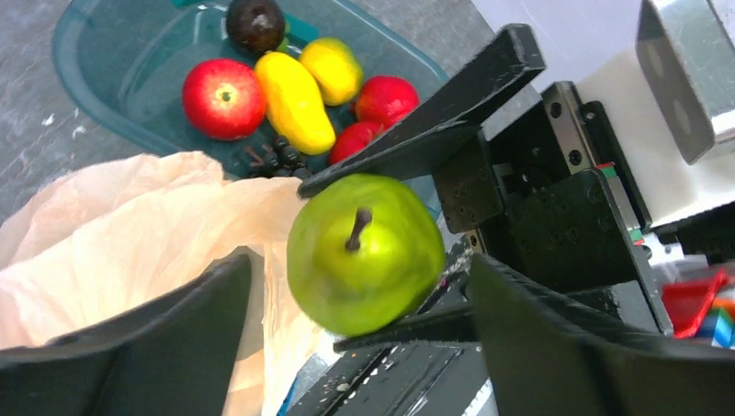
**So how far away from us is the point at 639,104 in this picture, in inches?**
About 5.2 in from the camera.

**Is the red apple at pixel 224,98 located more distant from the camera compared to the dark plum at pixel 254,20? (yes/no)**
No

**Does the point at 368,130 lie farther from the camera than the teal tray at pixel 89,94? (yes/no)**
Yes

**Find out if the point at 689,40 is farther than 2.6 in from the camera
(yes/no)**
Yes

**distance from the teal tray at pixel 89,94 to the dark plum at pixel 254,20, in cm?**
I'd say 17.9 cm.

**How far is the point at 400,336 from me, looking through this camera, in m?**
0.167 m from the camera.

